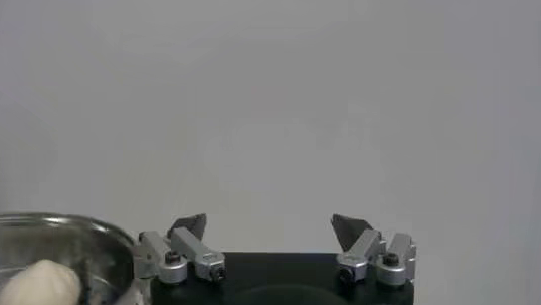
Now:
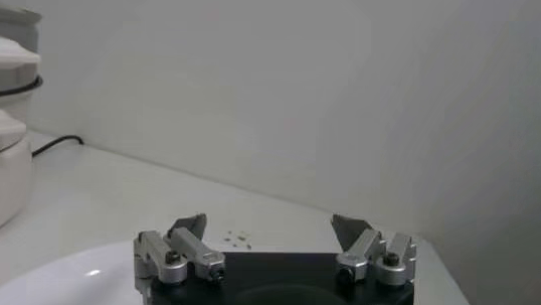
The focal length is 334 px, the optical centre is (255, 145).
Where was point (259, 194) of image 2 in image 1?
out of view
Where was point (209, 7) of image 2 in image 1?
[333, 200]
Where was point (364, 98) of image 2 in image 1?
out of view
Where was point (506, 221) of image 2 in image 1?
out of view
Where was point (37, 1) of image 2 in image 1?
[160, 178]
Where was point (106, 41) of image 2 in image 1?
[220, 223]
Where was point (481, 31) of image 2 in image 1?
out of view
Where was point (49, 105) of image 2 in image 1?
hidden
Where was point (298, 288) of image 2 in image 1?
on the gripper
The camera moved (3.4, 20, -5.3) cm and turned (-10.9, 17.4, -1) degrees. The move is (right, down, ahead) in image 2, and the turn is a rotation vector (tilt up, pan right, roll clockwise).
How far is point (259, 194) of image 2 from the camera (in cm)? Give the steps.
Match in image 1: out of view, so can't triangulate
Estimated depth ≈ 55.6 cm
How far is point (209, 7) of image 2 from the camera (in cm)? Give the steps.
Match in image 1: (333, 200)
Lens distortion: small
Corrected for the turn = (333, 200) rotated by (10.9, -17.4, 1) degrees = (229, 135)
Shift in y = 135 − 7 = 128 px
Pixels from centre = 135 − 145 = -10 px
Depth = (focal length × move down − pixels from centre × move ahead) / shift = (334 × 20 − (-10) × (-5.3)) / 128 = (6680 − 53) / 128 = 6627 / 128 = 51.8 cm
